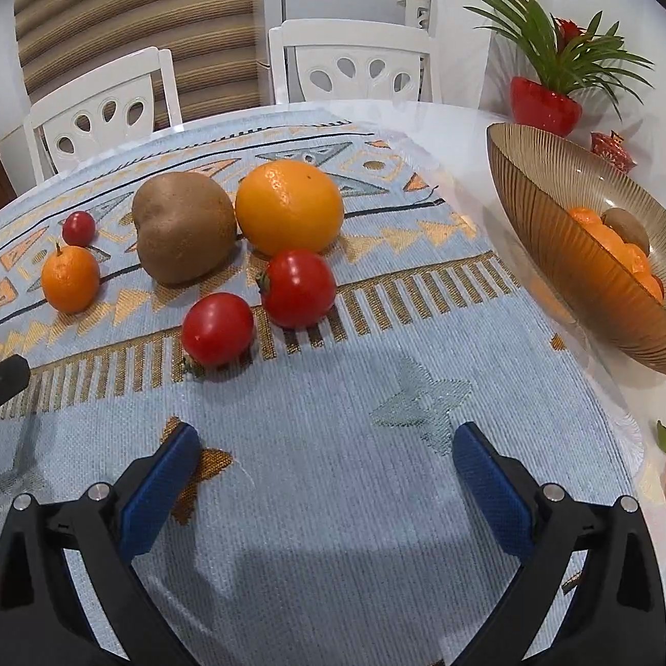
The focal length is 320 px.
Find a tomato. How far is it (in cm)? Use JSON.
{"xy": [296, 285], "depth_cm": 12.1}
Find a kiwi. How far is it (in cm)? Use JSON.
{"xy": [183, 213], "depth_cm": 12.9}
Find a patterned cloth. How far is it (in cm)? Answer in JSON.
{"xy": [325, 535], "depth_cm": 9.2}
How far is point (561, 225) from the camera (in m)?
0.108
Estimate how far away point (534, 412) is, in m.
0.113
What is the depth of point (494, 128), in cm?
17.5
